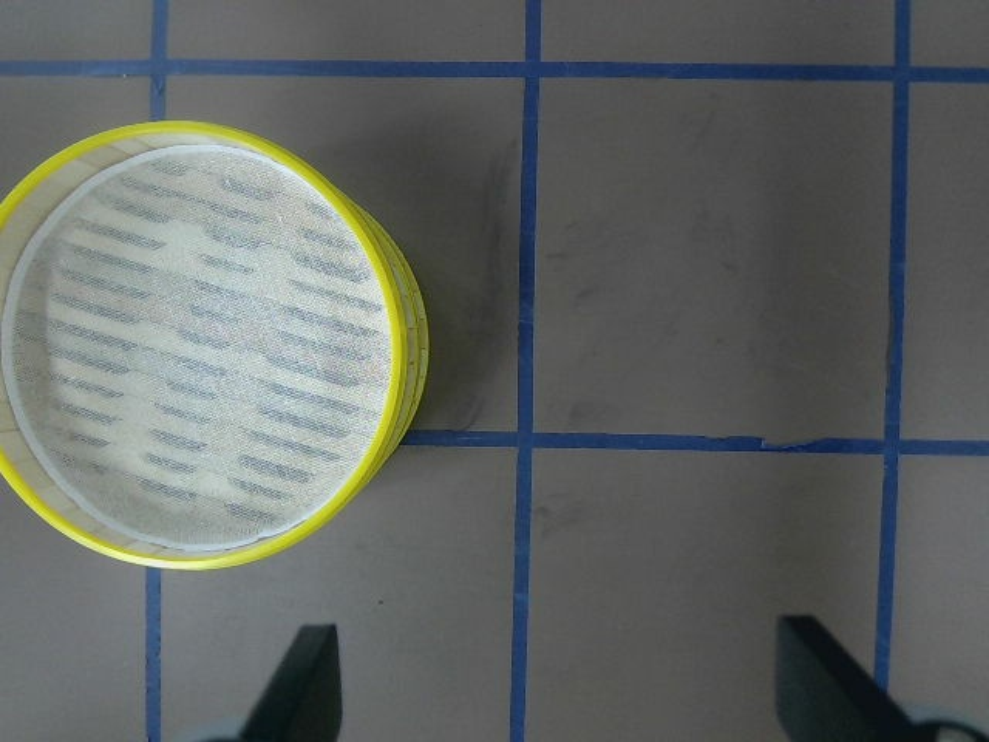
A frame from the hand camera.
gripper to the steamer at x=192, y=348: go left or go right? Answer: Left.
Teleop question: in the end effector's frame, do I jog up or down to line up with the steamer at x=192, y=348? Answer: Up.
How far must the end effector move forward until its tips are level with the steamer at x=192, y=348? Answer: 22.5 cm.
